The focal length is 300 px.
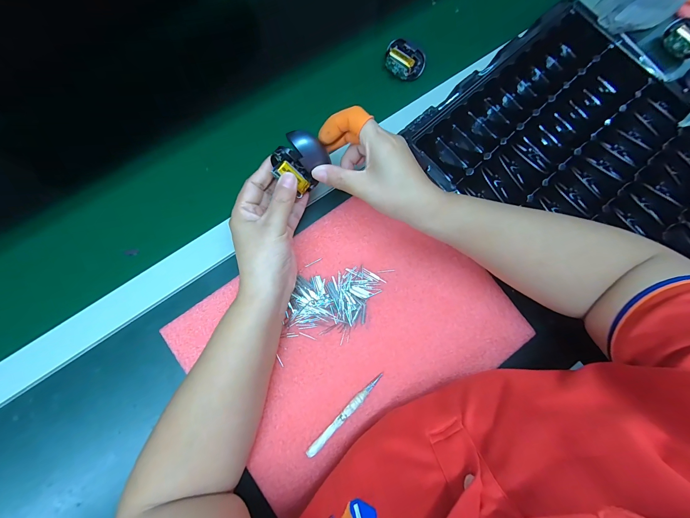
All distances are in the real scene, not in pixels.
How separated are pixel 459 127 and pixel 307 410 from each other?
0.402 meters

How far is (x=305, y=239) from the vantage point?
359 millimetres

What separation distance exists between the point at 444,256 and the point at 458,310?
0.066 meters

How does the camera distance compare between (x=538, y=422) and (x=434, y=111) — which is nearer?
(x=538, y=422)

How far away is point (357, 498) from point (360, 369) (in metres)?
0.127

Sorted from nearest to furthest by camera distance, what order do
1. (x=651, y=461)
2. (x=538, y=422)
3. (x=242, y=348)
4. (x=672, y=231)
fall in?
(x=651, y=461) → (x=538, y=422) → (x=242, y=348) → (x=672, y=231)

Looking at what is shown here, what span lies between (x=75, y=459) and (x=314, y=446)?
0.256 metres

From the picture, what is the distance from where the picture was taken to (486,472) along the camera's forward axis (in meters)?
0.206

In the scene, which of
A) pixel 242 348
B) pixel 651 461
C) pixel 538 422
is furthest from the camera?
pixel 242 348

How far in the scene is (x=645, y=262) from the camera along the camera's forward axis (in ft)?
0.882

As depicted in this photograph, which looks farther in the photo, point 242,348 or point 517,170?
point 517,170

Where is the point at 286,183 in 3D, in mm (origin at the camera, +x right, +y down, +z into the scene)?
(-57, -73, 287)

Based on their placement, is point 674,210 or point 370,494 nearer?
point 370,494

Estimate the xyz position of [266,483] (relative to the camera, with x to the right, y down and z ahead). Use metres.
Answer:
(-0.082, 0.233, 0.309)

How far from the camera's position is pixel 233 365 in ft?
0.876

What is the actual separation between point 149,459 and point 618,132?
635 mm

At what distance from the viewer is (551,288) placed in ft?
0.959

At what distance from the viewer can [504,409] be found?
9.10 inches

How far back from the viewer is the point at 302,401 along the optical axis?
1.068 feet

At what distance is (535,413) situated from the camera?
0.214 metres

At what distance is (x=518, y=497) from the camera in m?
0.186

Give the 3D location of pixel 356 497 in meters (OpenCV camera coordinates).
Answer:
(0.008, 0.177, 0.221)

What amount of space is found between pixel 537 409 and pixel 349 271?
0.704ft
